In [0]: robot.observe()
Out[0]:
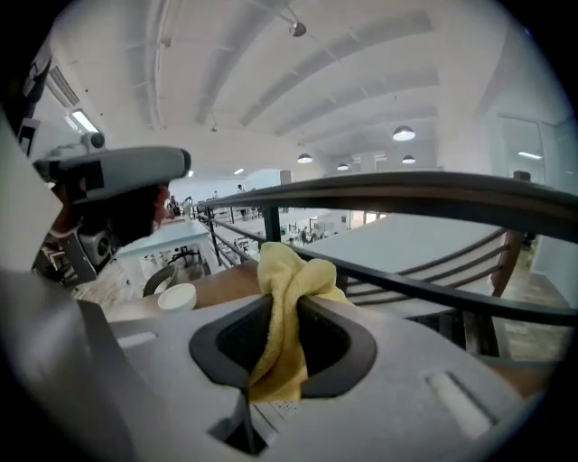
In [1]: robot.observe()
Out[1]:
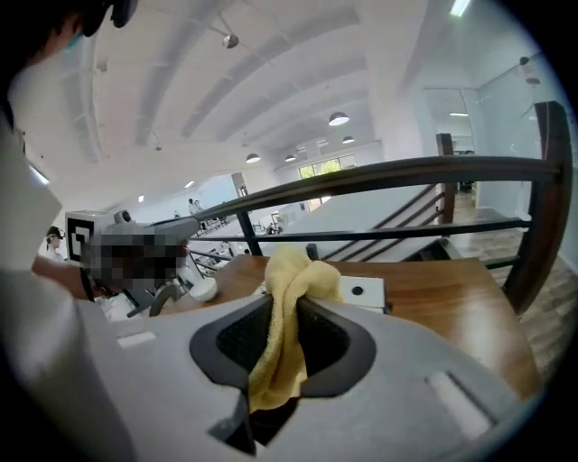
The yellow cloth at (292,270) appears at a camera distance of eleven centimetres.
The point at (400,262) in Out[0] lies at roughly one hundred thirty-two centimetres from the camera.
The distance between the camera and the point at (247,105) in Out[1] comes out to three hundred two centimetres.
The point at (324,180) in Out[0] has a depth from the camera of thirty-one centimetres.
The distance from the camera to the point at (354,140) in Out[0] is four hundred sixty-three centimetres.
